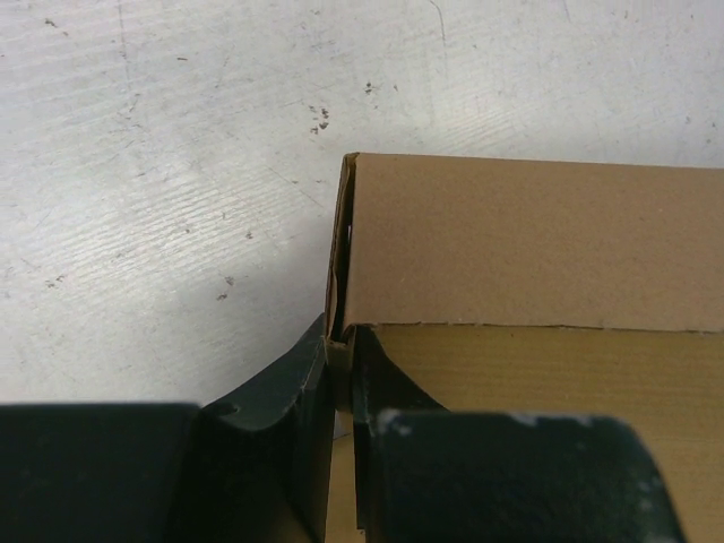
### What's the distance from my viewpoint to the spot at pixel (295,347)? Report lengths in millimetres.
112

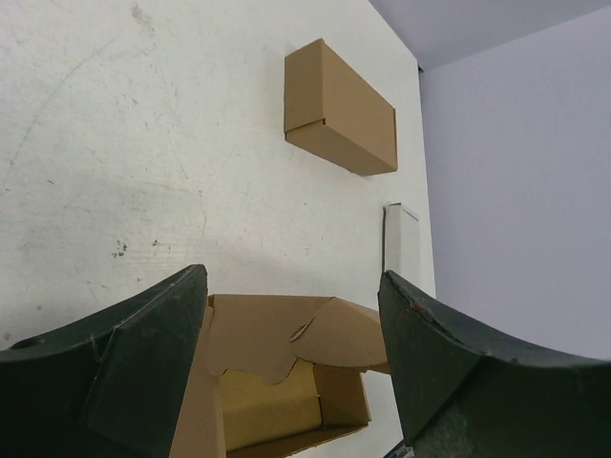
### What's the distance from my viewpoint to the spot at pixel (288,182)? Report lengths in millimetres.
399

